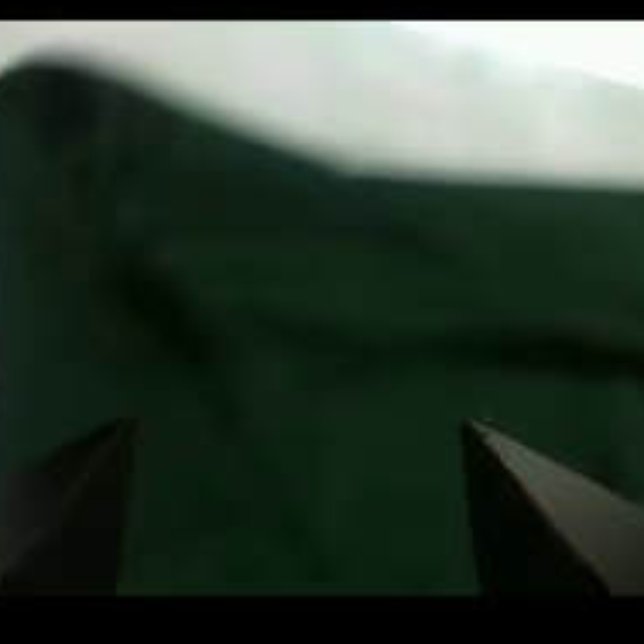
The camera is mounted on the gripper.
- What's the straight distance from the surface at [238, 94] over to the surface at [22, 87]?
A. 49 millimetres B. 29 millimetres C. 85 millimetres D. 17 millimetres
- C
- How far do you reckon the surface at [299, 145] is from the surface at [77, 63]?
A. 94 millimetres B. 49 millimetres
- A
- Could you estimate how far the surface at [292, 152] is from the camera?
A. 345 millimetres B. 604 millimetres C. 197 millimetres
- A
